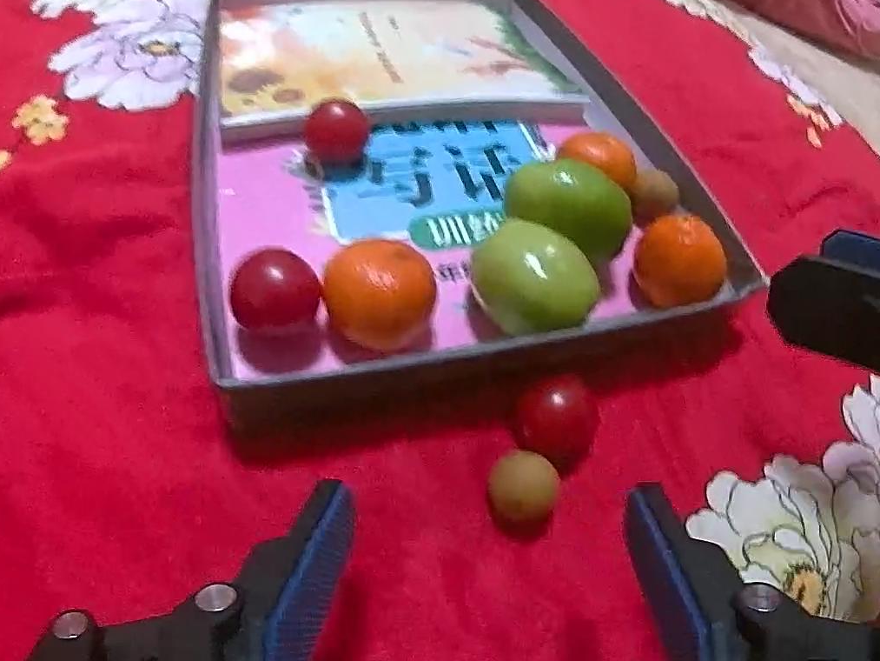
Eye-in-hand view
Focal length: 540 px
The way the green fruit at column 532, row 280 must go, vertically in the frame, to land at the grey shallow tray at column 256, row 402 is down.
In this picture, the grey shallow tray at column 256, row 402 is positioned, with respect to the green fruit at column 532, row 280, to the left.
